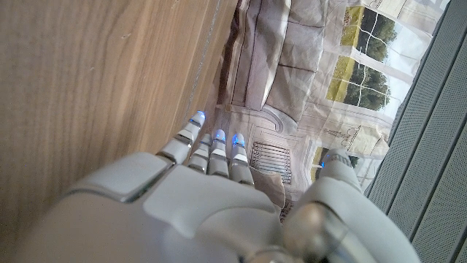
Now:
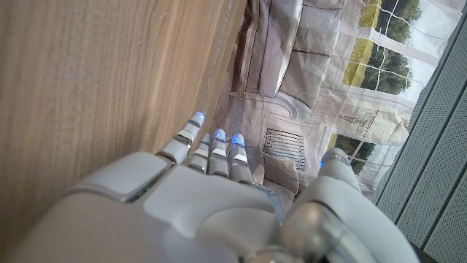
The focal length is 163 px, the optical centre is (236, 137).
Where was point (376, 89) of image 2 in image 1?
[358, 105]
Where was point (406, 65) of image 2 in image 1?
[385, 82]
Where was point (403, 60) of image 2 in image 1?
[382, 78]
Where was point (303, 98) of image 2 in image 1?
[289, 111]
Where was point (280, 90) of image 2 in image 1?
[266, 104]
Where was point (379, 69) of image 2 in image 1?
[360, 86]
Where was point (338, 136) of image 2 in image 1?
[323, 149]
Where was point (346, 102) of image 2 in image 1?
[331, 117]
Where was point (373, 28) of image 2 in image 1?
[354, 47]
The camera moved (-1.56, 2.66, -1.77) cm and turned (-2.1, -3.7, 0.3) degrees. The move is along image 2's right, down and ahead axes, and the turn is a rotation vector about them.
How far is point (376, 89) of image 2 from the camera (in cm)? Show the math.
In image 1: (358, 105)
Lens distortion: small
Corrected for the turn = (358, 105) rotated by (2.1, 3.7, -0.3) degrees = (376, 96)
Shift in y = 96 - 89 = 7 px, too small to triangulate
Estimated depth ~ 61.1 cm
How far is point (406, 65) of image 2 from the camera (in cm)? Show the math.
In image 1: (385, 82)
Lens distortion: small, but non-square pixels can throw off triangulation
Estimated depth ~ 62.2 cm
